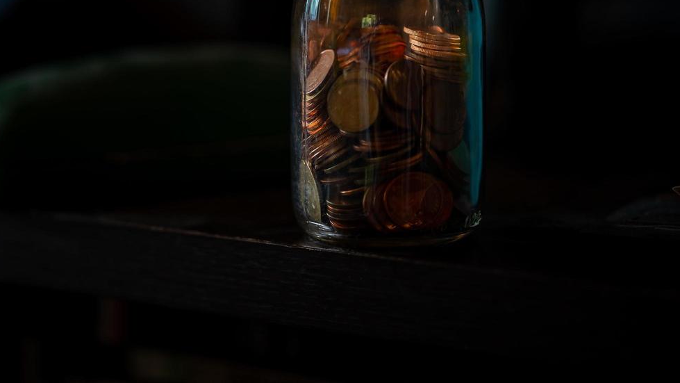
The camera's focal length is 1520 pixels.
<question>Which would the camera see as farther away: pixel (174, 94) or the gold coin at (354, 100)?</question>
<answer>Pixel (174, 94).</answer>
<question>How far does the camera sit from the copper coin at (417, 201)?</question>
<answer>Close to 434 mm.</answer>
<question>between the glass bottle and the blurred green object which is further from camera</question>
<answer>The blurred green object is further.</answer>
